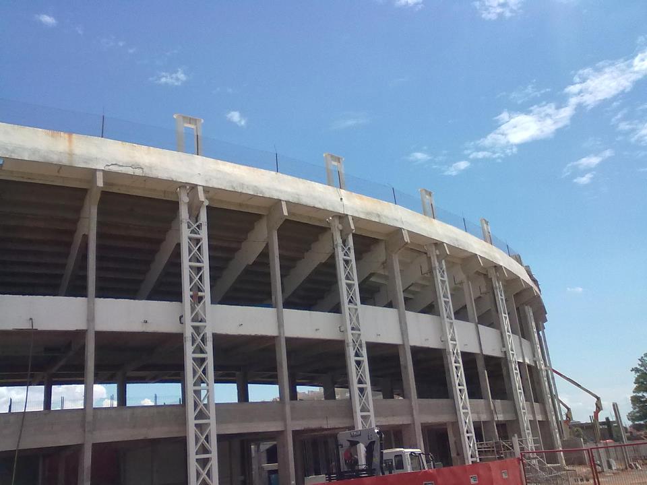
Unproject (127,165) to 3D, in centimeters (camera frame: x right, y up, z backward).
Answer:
(-685, 270, -1984)

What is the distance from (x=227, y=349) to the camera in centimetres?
2683

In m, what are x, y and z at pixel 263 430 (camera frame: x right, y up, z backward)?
(-2.20, -6.94, -20.89)

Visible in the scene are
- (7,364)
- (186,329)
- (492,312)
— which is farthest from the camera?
(492,312)

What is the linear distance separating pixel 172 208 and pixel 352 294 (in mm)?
8404

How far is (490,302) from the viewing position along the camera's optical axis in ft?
119

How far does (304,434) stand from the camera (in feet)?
82.8

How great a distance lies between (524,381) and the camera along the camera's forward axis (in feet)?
121

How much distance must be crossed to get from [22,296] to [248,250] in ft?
32.3

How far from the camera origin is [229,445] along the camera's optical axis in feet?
97.3

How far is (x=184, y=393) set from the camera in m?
19.4

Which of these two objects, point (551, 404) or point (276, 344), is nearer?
point (276, 344)

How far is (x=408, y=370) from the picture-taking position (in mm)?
26000

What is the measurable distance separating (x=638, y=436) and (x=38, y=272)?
1974 inches

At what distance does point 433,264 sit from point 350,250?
6.07 metres

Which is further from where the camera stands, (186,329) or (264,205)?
(264,205)

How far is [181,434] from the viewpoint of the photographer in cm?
1925

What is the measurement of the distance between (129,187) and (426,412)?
54.7ft

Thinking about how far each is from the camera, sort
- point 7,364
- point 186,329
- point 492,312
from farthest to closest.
1. point 492,312
2. point 7,364
3. point 186,329

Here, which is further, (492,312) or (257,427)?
(492,312)

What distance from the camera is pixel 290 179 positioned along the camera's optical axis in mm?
23766

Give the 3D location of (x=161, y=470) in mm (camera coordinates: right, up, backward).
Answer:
(-8451, -11895, -29578)

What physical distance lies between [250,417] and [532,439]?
65.5ft
